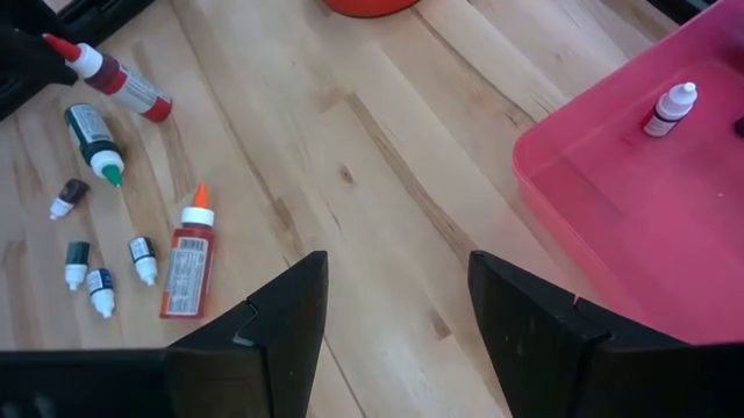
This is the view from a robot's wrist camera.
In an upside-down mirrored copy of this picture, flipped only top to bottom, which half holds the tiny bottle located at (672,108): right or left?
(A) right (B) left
A

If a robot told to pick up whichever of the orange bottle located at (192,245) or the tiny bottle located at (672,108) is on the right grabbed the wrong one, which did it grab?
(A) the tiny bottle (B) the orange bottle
B

